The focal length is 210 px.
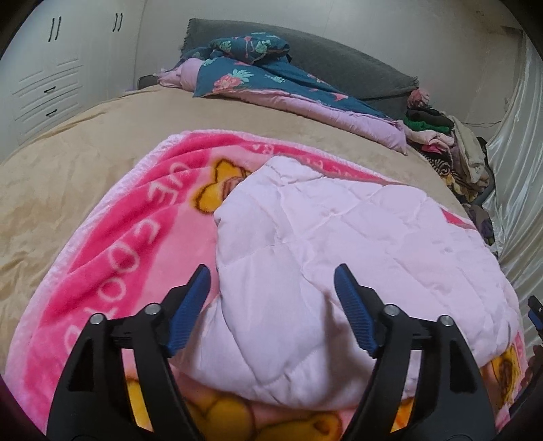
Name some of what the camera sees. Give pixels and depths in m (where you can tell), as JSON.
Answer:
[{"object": "tan-covered bed", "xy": [68, 163]}, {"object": "pale pink quilted padded garment", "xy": [339, 244], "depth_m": 0.166}]

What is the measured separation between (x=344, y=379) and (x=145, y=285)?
7.74 inches

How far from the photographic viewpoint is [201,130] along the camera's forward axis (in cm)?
50.9

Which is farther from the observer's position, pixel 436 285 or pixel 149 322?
pixel 436 285

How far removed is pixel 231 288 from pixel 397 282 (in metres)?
0.127

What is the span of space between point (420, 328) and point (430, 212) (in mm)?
226

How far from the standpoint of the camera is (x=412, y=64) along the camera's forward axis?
4.181ft

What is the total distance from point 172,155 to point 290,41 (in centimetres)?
165.7

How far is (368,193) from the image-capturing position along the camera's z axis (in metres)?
0.239

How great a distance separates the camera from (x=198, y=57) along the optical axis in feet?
3.381

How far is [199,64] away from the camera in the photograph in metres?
0.933

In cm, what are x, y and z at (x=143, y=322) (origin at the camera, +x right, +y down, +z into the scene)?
(-4.9, 4.1, 6.1)

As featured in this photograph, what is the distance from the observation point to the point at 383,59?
1339 millimetres

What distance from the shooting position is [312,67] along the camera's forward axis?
1381 mm

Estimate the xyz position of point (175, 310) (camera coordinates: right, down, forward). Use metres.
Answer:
(-0.039, 0.039, 0.073)

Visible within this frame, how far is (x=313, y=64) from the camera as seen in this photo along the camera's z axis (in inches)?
53.77

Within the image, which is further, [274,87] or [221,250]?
[274,87]

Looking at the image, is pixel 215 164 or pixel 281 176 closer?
pixel 281 176
